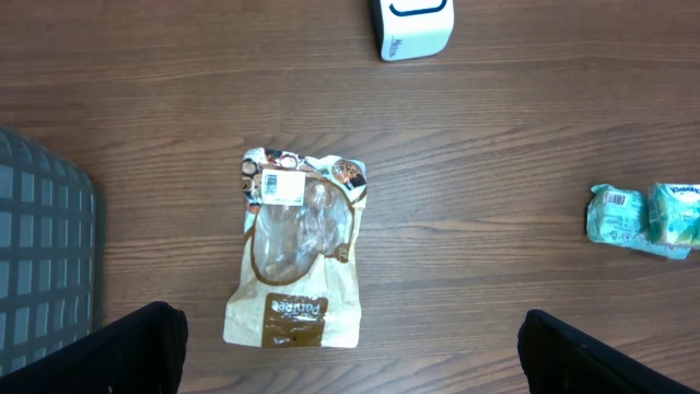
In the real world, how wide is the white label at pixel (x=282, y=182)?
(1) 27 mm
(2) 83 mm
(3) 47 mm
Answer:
(3) 47 mm
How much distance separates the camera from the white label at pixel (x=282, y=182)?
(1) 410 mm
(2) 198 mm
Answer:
(1) 410 mm
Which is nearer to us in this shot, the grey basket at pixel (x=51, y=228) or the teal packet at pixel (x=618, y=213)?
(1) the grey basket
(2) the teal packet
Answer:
(1) the grey basket
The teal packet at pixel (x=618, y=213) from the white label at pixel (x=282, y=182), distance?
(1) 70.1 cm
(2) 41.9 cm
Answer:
(2) 41.9 cm
